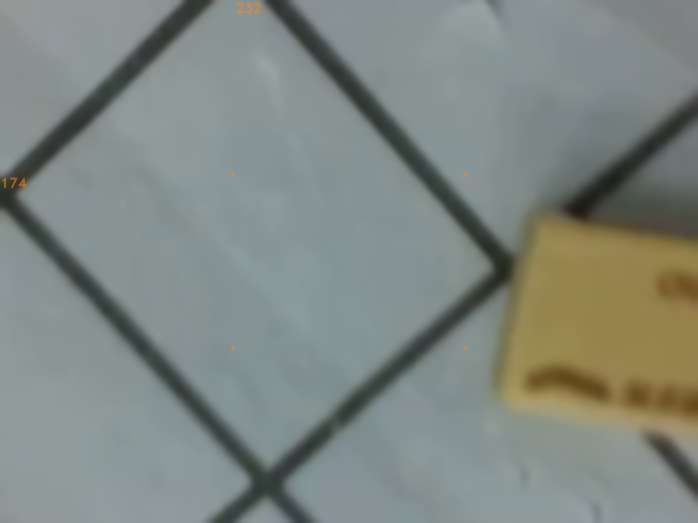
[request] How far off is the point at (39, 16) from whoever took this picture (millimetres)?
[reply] 175 mm
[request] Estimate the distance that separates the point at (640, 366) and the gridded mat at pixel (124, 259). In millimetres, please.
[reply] 68 mm
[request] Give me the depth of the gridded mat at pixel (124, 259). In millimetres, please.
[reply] 178 mm
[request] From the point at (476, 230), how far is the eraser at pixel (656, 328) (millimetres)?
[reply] 26 mm
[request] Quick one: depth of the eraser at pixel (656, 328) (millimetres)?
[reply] 176 mm
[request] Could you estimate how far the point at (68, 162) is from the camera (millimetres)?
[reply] 176 mm
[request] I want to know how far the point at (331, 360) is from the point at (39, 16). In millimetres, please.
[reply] 58 mm
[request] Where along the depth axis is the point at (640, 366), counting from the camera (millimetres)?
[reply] 176 mm
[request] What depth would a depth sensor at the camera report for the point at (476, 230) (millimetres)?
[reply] 179 mm
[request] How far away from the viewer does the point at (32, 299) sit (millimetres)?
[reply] 178 mm
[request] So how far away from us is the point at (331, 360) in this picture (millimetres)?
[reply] 179 mm
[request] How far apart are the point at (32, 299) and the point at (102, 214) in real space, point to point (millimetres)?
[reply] 15 mm
